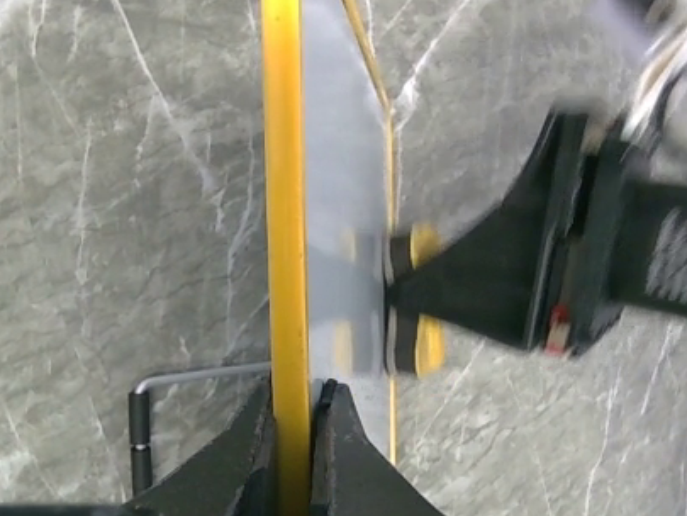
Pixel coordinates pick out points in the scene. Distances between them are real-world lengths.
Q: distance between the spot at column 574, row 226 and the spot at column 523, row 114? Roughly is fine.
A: About 21 centimeters.
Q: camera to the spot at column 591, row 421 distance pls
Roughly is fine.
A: The camera is 52 centimeters from the spot at column 591, row 421.
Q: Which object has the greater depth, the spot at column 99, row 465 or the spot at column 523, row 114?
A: My answer is the spot at column 523, row 114.
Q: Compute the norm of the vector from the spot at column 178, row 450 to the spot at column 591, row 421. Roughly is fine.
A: I'd say 33 centimeters.
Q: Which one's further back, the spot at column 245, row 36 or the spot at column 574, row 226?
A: Farther: the spot at column 245, row 36
